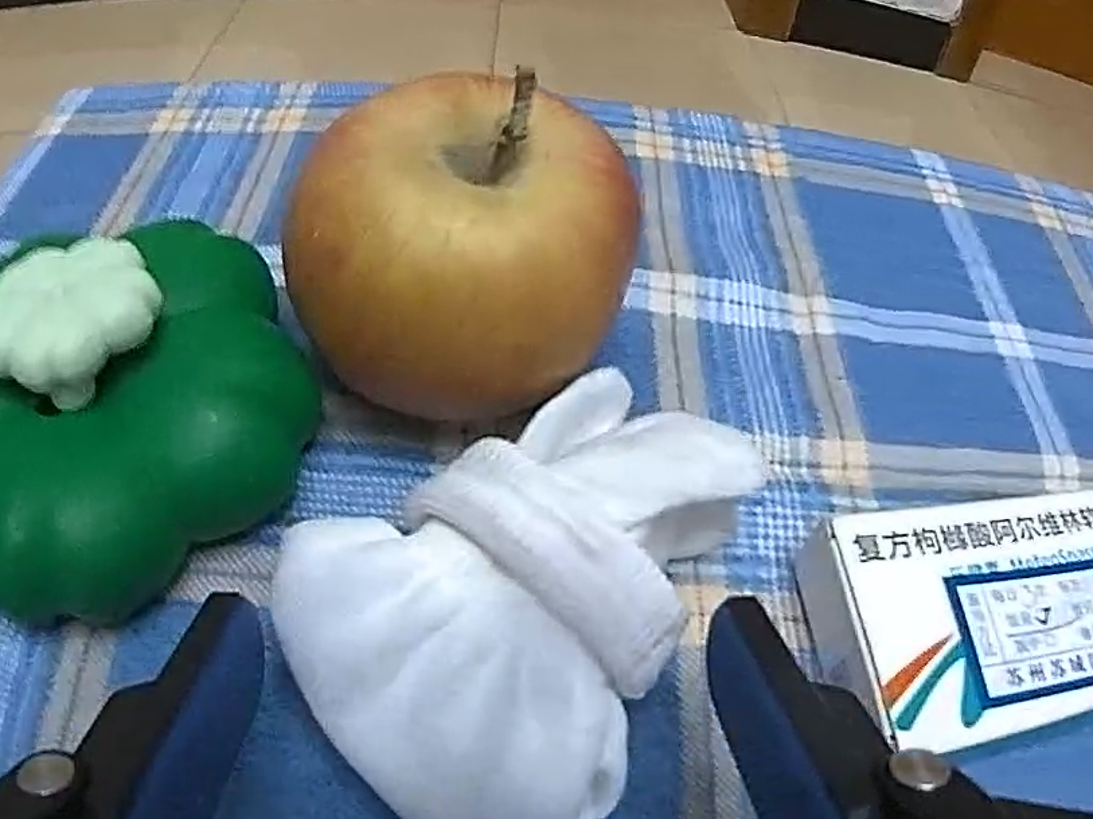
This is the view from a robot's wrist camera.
Tell me if the apple at pixel (460,238) is wider than 200mm.
(a) No
(b) Yes
a
Please report the distance between the lens and the blue plaid worktop at pixel (975,312).
(a) 101mm
(b) 209mm
b
Give the 3D distance separating the medicine box at pixel (1002,630) and the green flower-shaped toy at pixel (101,433).
(a) 56mm
(b) 33mm
(c) 97mm
(d) 167mm
d
How much distance lies between the blue plaid worktop at pixel (975,312) and the apple at pixel (460,238), point to point?
(a) 98mm
(b) 162mm
b
